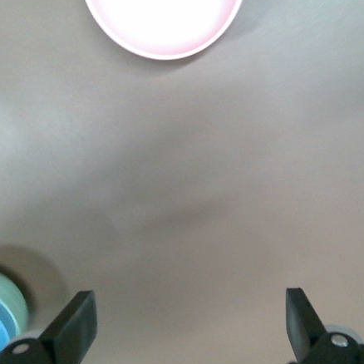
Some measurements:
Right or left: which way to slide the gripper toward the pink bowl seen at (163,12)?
left
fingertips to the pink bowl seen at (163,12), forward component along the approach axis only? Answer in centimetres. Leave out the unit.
16.7
